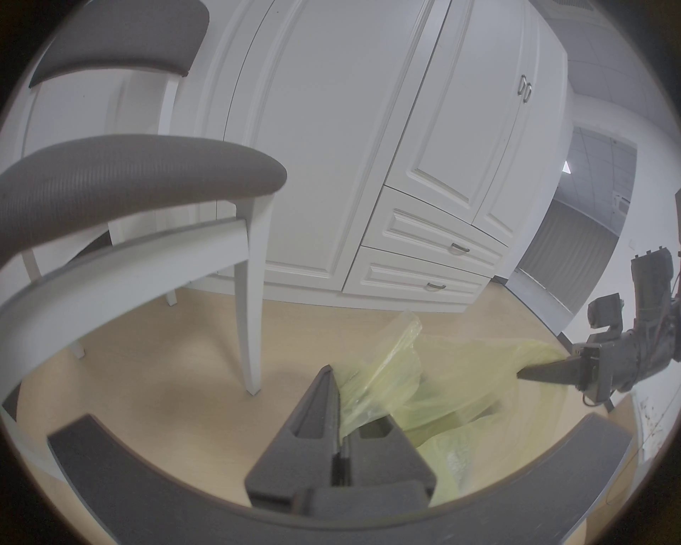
The surface at <448, 158> or the surface at <269, 395>: which one is farther away from the camera?
Answer:
The surface at <448, 158>.
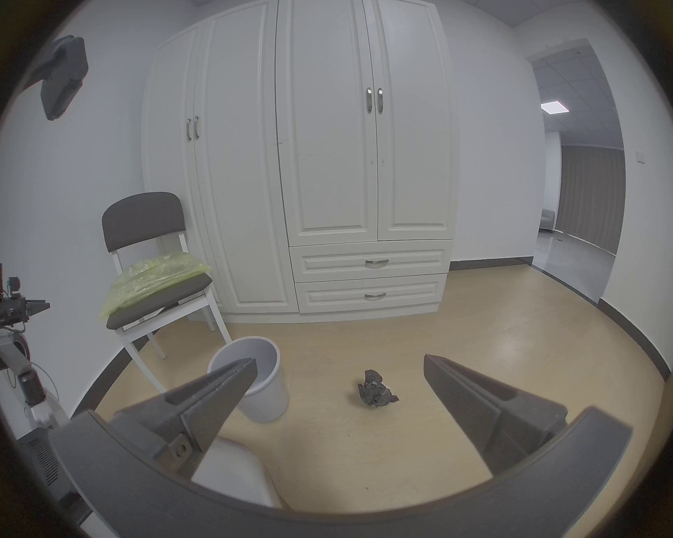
The surface at <474, 224> or the surface at <381, 288>: which one is farther away from the camera?
Answer:
The surface at <474, 224>.
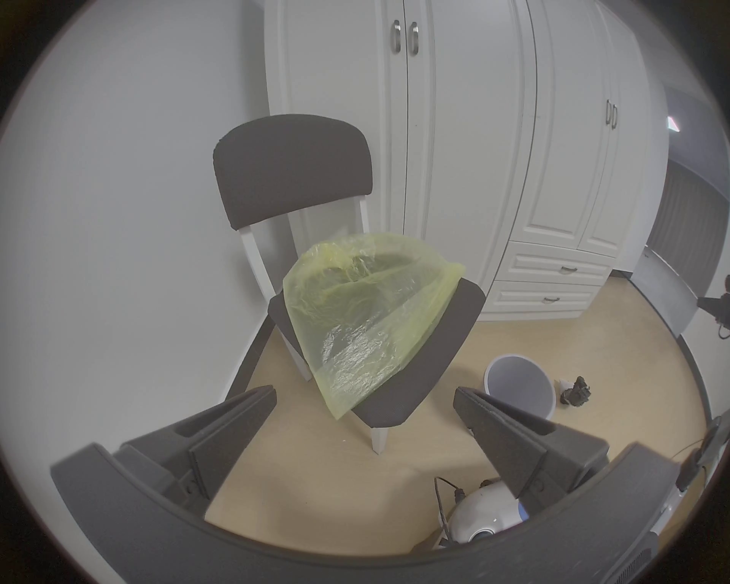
The surface at <406, 230> or the surface at <368, 335>: which one is farther away from the camera?
Answer:
The surface at <406, 230>.
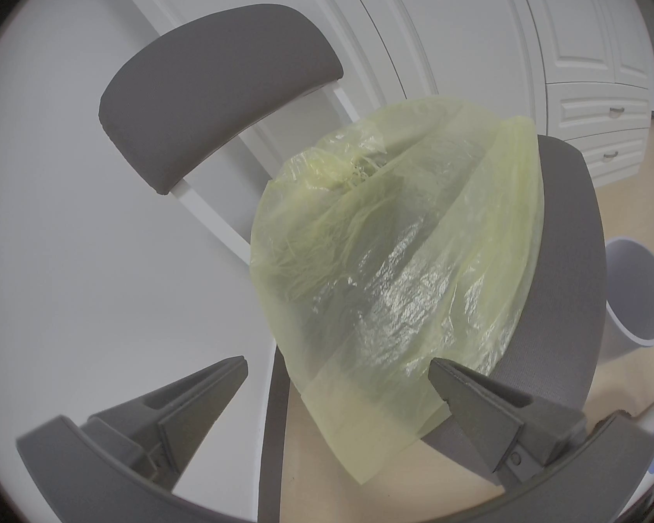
The surface at <344, 98> or the surface at <154, 271>: which one is farther away from the camera?
Answer:
The surface at <154, 271>.
